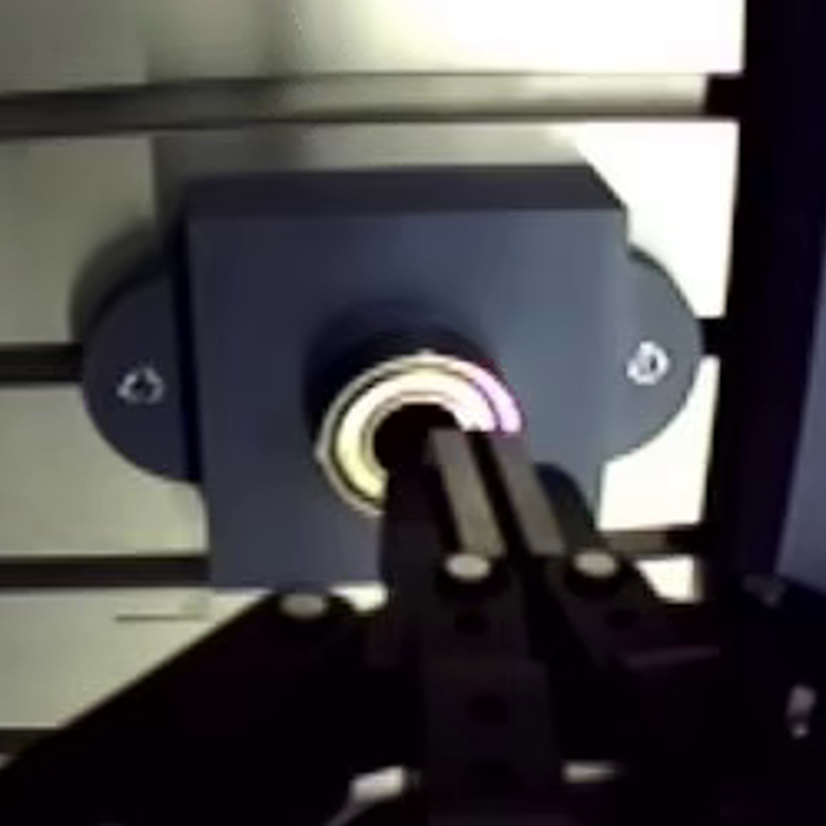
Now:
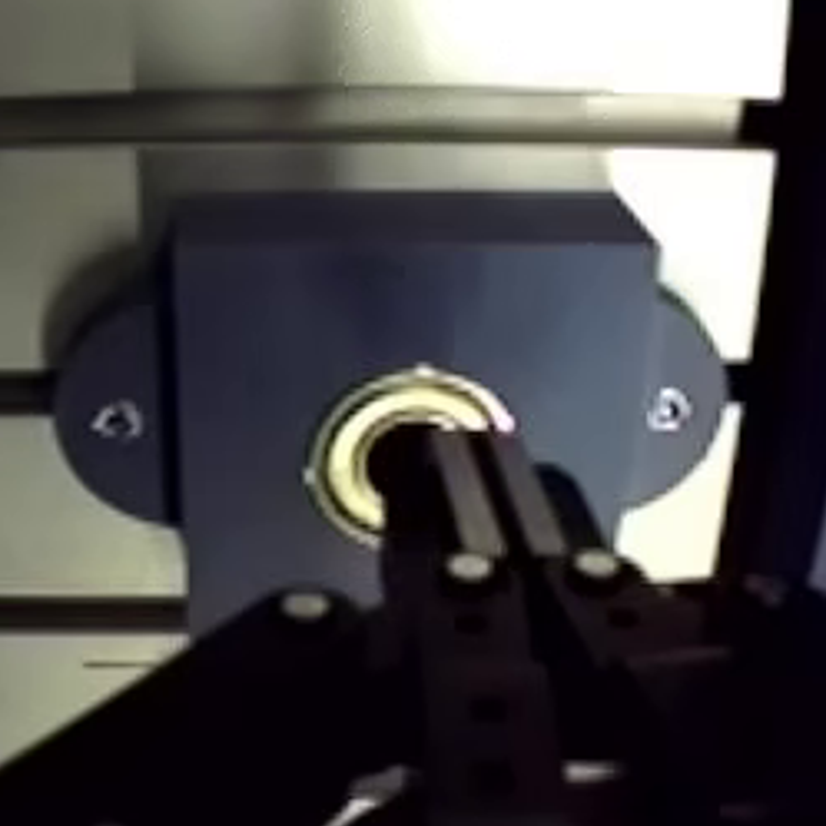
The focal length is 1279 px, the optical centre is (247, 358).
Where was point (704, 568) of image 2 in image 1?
[691, 515]
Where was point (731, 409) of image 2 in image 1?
[707, 362]
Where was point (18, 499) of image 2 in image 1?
[46, 464]
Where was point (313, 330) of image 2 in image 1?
[315, 294]
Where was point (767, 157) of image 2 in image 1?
[731, 126]
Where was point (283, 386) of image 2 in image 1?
[290, 346]
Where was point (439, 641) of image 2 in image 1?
on the gripper
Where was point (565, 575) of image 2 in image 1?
on the gripper
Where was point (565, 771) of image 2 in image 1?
on the gripper
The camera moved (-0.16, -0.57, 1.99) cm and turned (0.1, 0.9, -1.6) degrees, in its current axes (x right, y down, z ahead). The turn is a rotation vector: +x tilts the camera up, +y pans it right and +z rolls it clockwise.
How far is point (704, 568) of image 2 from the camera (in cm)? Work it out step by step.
Match in image 1: (691, 515)
Lens distortion: too large to triangulate
Depth ≈ 24.5 cm
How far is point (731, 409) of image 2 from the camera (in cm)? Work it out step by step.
Match in image 1: (707, 362)
Lens distortion: too large to triangulate
Depth ≈ 22.9 cm
